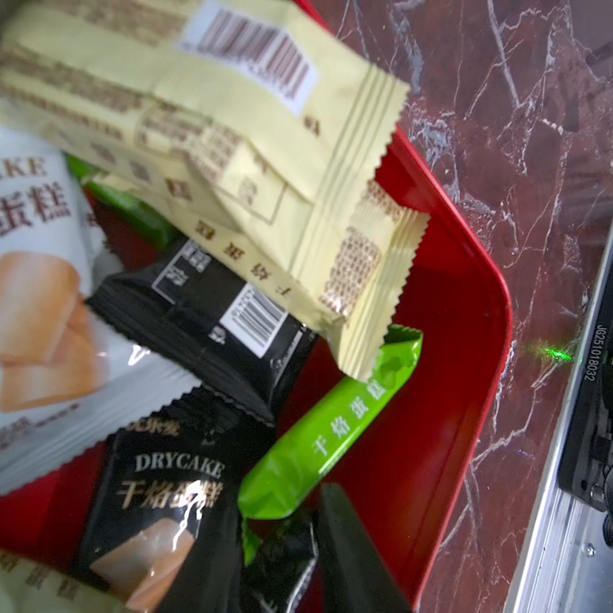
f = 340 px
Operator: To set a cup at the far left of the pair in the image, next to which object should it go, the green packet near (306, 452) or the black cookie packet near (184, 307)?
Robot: The black cookie packet.
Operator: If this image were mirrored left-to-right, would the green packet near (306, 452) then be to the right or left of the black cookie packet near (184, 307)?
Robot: Left.
